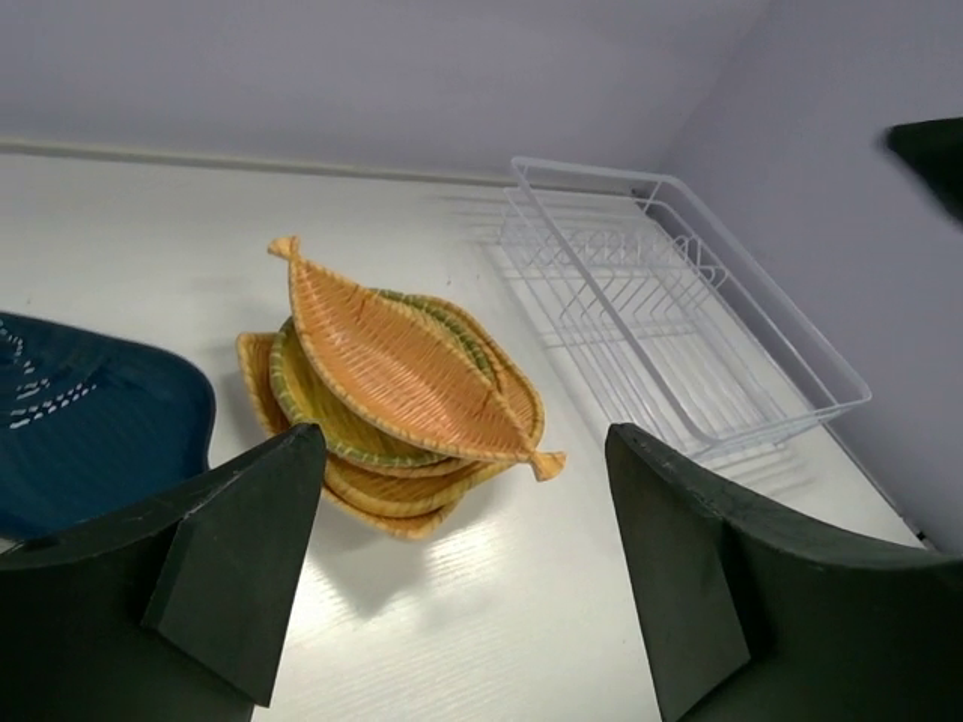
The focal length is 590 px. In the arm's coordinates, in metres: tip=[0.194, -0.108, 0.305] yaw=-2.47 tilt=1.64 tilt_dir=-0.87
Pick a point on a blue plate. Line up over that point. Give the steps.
Blue plate: pixel (106, 417)
Spot straight below the gripper: (295, 712)
Offset right in the image ≈ -0.167 m
Offset up in the image ≈ 0.163 m
Image right, in the arm's axes = (cos(yaw), sin(yaw)) = (cos(-2.47), sin(-2.47)) = (-0.783, -0.622)
Image up, in the arm's axes = (-sin(yaw), cos(yaw)) = (0.622, -0.783)
Move = offset right × image right + offset up × image up = -0.167 × (-0.783, -0.622) + 0.163 × (0.622, -0.783) = (0.232, -0.024) m
Goal = tip + move = (0.194, -0.108) + (0.232, -0.024) = (0.426, -0.132) m
Length of the move = √(0.232² + (-0.024)²) = 0.233 m
Lined up already (within 0.02 m)? 0.233 ≥ 0.02, so no
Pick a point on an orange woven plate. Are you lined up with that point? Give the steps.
Orange woven plate: pixel (396, 372)
Spot straight below the gripper: (295, 712)
Offset right in the image ≈ 0.024 m
Offset up in the image ≈ 0.243 m
Image right, in the arm's axes = (cos(yaw), sin(yaw)) = (cos(-2.47), sin(-2.47)) = (-0.783, -0.622)
Image up, in the arm's axes = (-sin(yaw), cos(yaw)) = (0.622, -0.783)
Move = offset right × image right + offset up × image up = 0.024 × (-0.783, -0.622) + 0.243 × (0.622, -0.783) = (0.132, -0.205) m
Goal = tip + move = (0.194, -0.108) + (0.132, -0.205) = (0.326, -0.313) m
Length of the move = √(0.132² + (-0.205)²) = 0.244 m
Lined up (within 0.02 m)? 0.244 ≥ 0.02, so no
